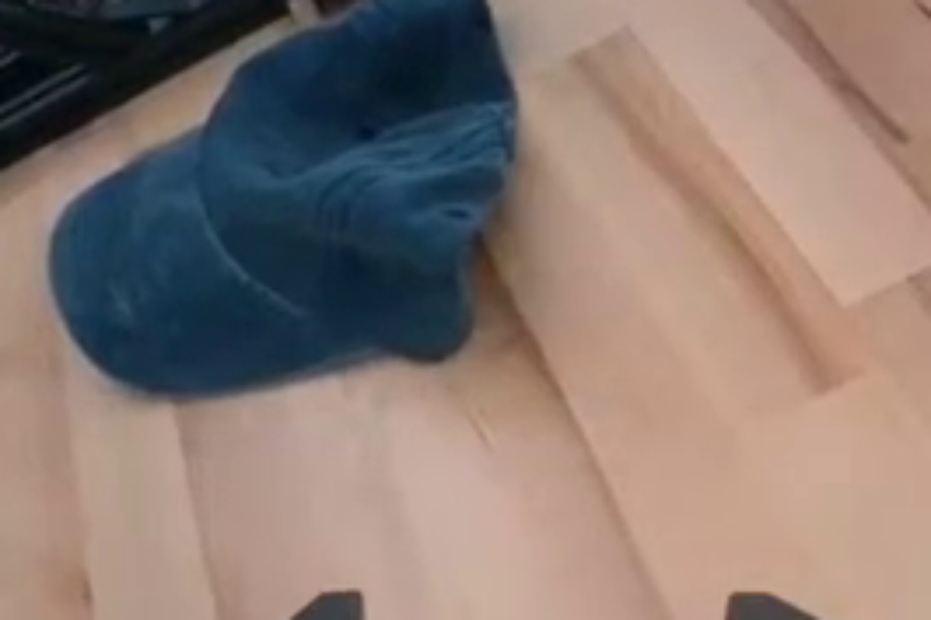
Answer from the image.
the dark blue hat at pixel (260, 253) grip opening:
0.119 m
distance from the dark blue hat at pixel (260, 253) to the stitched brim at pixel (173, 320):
0.046 m
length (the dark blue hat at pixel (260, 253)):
0.189 m
